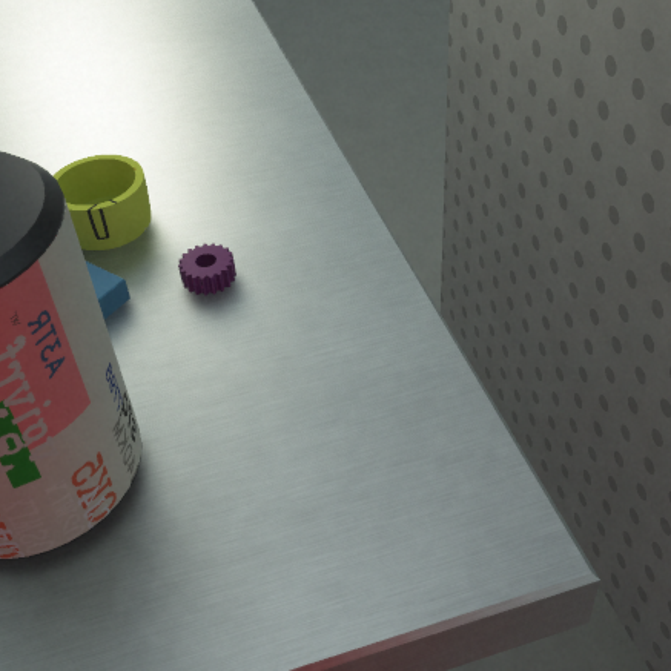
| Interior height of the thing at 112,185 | 20 mm |
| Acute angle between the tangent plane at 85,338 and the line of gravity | 0° |
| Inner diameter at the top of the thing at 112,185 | 36 mm |
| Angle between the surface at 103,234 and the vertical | 4° |
